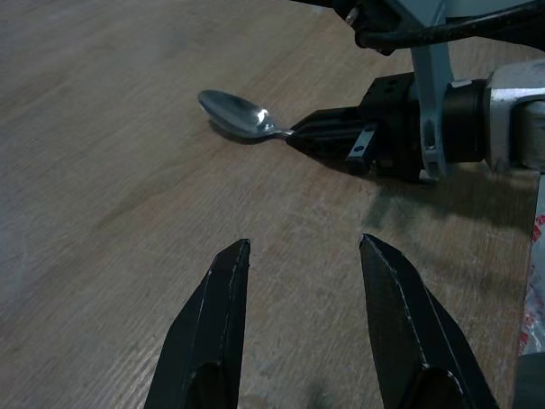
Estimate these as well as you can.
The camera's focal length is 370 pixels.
Q1. depth from camera for the point at (2, 299)
Measure in cm.
A1. 20.1

Q2. How much farther from the viewer is the point at (257, 335) than the point at (527, 13)? Measure in cm.
A2. 4.7

Q3. Based on this photo, what's the distance between the point at (90, 25) and the point at (2, 299)? Measure in cm.
A3. 36.7

Q4. Looking at this photo, would you say the point at (90, 25) is nearer to the camera than the point at (183, 123)? True or false?
A4. False.

Q5. What's the camera depth reading for the point at (494, 179)? Measure in cm.
A5. 25.9

